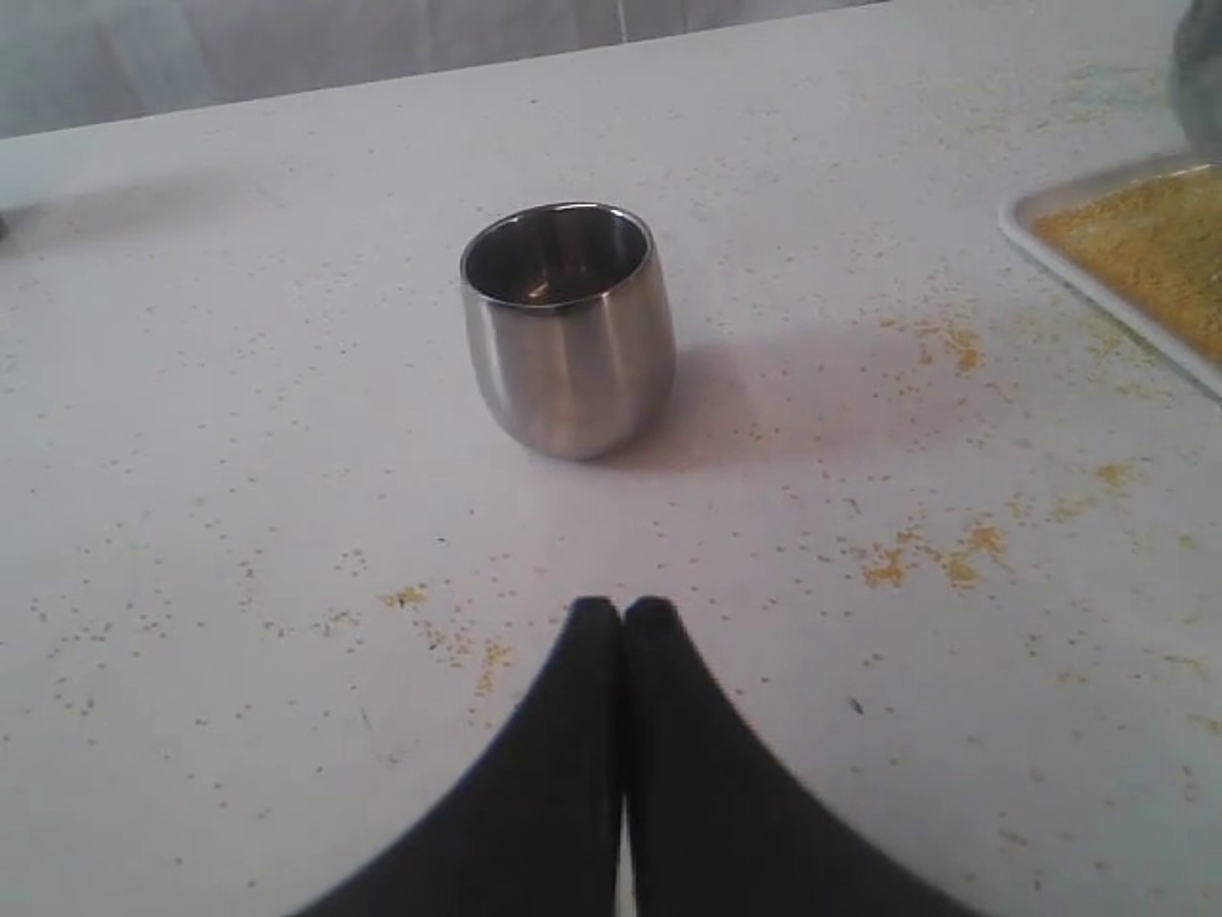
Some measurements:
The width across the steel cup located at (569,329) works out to 7.2 cm.
